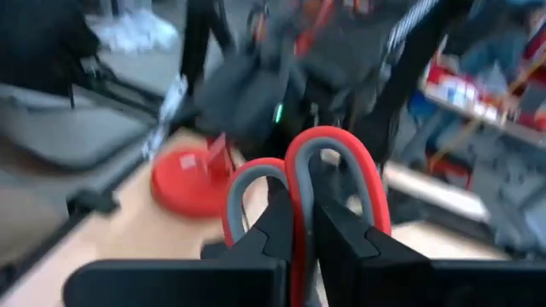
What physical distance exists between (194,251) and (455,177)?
2962mm

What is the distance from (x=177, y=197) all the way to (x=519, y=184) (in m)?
3.671

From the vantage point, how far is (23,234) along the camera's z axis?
0.310 meters

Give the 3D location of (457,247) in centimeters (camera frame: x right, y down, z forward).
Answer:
(35.4, 17.8, 53.0)

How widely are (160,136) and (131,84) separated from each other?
194mm

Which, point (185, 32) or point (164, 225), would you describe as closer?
point (164, 225)

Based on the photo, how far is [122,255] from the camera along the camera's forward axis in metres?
0.326

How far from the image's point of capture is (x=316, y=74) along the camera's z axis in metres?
0.216

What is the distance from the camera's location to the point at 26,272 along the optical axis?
0.928ft

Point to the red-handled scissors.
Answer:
(320, 170)

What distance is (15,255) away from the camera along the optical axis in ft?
0.958

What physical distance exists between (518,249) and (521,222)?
2543 mm

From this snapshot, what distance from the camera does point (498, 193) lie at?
2.752 m

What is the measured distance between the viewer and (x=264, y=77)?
172 millimetres

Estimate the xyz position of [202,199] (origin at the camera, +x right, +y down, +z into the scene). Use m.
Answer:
(-0.103, 0.063, 0.400)

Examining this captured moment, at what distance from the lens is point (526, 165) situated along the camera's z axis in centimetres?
285.0

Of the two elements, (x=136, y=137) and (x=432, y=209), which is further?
(x=432, y=209)

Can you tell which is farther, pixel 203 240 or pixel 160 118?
pixel 160 118
